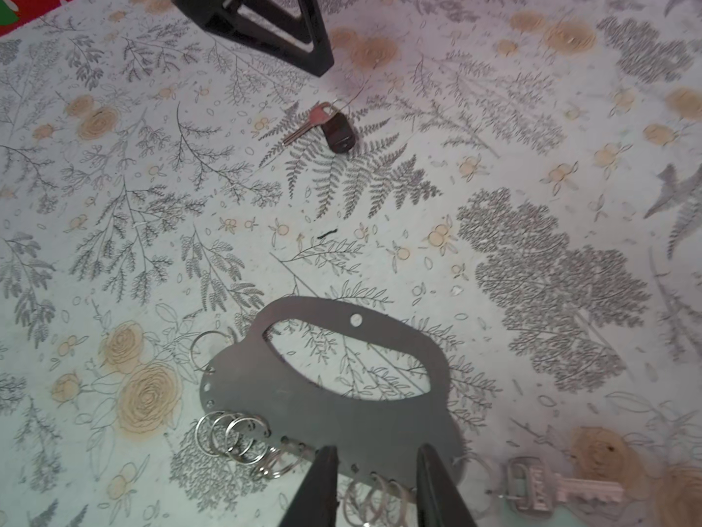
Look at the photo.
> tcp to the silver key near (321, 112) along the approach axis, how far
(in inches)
9.8 in
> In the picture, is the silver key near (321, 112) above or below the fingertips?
Above
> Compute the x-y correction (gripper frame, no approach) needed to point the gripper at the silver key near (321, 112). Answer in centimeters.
Left: 4.3 cm / up: 7.9 cm
